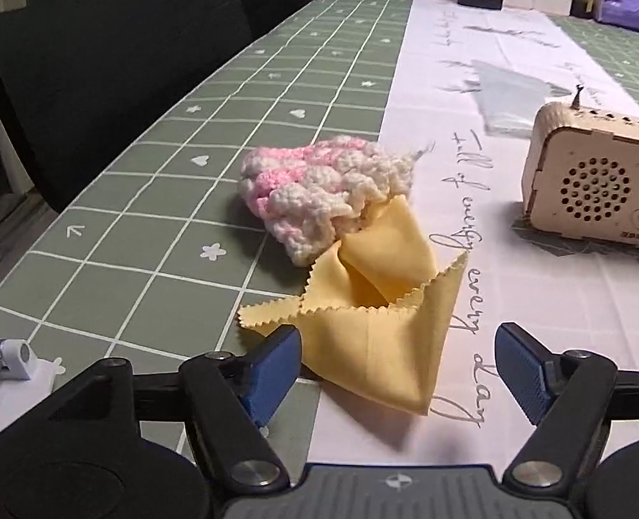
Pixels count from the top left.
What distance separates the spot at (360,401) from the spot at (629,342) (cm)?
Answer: 13.4cm.
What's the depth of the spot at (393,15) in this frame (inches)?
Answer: 29.5in.
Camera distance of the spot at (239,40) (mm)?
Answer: 572mm.
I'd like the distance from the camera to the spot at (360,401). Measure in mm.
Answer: 186mm.
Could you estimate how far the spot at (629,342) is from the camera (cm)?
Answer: 19.6cm.
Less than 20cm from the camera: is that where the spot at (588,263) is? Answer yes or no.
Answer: No.
